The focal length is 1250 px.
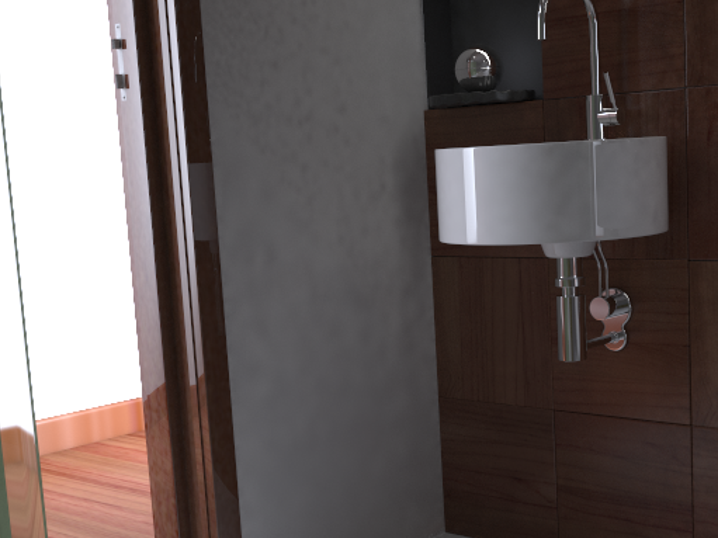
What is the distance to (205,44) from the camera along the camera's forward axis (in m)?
2.29

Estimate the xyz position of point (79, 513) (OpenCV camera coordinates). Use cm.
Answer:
(-71, 62, 316)

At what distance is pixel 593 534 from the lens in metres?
2.54

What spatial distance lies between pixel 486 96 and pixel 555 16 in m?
0.20

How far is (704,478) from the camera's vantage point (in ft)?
7.71

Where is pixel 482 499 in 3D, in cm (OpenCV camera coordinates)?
(27, 51, 273)

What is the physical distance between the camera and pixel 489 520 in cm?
273

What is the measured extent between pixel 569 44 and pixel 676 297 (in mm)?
538

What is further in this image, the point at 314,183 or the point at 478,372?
the point at 478,372

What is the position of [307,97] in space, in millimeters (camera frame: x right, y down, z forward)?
(-101, -335, 2477)

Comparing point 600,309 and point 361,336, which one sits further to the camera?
point 361,336

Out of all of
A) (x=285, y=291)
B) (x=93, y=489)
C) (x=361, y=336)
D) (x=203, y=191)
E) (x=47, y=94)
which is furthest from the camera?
(x=47, y=94)

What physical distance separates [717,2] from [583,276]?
1.90 ft

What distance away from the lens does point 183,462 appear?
236 centimetres

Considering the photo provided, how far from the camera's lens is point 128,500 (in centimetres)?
325

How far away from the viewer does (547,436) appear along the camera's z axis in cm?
259

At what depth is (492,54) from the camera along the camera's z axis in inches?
101

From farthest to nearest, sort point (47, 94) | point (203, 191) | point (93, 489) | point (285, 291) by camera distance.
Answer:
1. point (47, 94)
2. point (93, 489)
3. point (285, 291)
4. point (203, 191)

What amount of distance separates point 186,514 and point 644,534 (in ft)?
2.98

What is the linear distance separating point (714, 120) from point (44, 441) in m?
2.40

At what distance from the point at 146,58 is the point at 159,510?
85 cm

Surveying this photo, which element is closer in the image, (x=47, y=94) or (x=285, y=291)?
(x=285, y=291)

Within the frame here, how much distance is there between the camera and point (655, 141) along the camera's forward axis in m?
2.14
